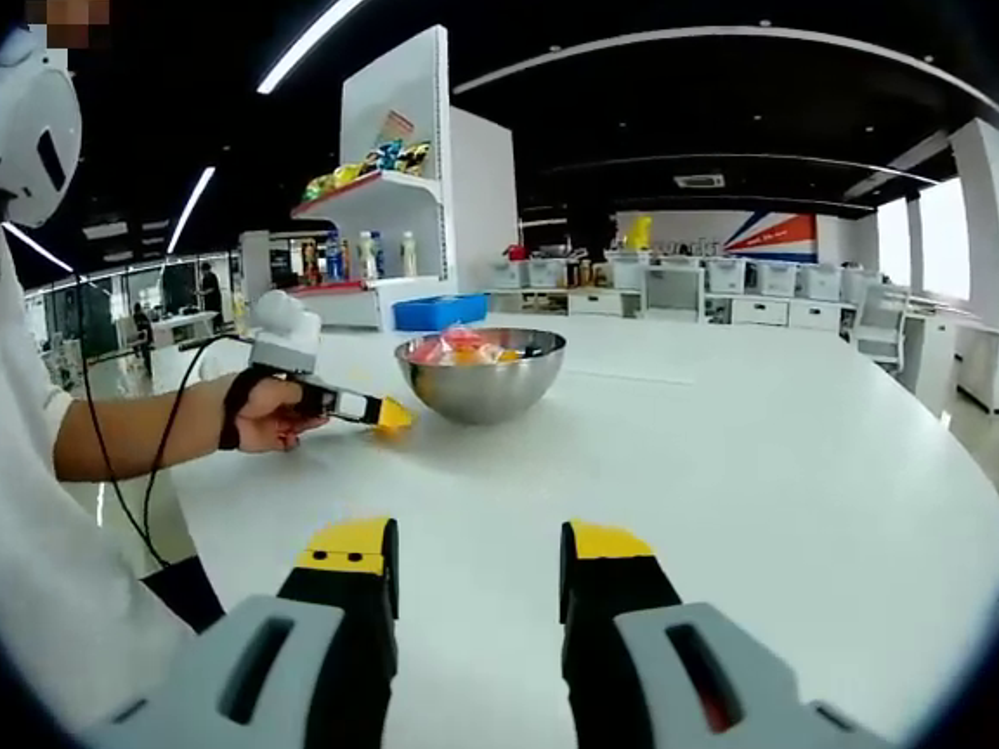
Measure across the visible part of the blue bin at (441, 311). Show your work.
Real size ≈ 31.1 cm
Edge pixels: (395, 316), (486, 310)
Size in the image = √((486 − 395)² + (316 − 310)²) = 91 px
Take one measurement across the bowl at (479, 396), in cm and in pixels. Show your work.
Real size ≈ 15.7 cm
Edge pixels: (404, 376), (555, 376)
Size in the image = 555 − 404 = 151 px
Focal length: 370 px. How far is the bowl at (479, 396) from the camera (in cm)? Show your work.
Distance = focal length × real size ÷ size in the image = 370 × 15.7 ÷ 151 = 38.5 cm
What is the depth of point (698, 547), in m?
0.185
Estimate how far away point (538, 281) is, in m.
2.849
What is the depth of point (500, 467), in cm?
32.2
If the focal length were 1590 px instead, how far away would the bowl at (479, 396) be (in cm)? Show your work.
Distance = focal length × real size ÷ size in the image = 1590 × 15.7 ÷ 151 = 165.3 cm
